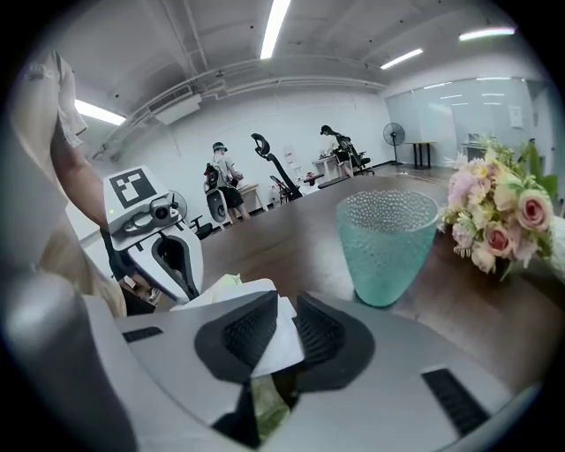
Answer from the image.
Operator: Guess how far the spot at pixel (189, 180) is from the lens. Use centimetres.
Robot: 271.2
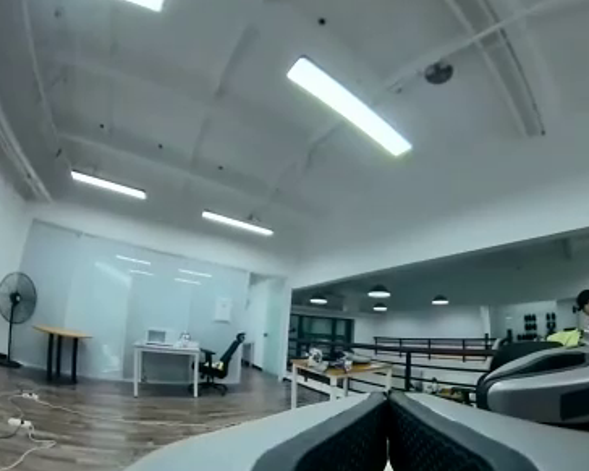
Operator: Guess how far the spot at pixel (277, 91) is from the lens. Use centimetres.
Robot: 288.6
